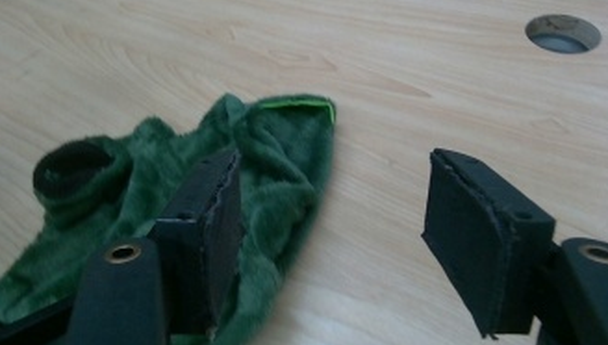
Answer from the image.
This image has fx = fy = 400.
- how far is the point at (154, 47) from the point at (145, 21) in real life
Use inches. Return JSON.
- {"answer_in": 1.9}
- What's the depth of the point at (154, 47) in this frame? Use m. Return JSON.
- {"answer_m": 0.344}
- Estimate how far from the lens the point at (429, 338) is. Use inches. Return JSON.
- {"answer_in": 7.1}
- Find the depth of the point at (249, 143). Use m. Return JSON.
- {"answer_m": 0.228}
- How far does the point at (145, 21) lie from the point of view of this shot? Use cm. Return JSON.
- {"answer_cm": 37.3}
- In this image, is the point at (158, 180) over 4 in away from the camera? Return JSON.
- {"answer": true}
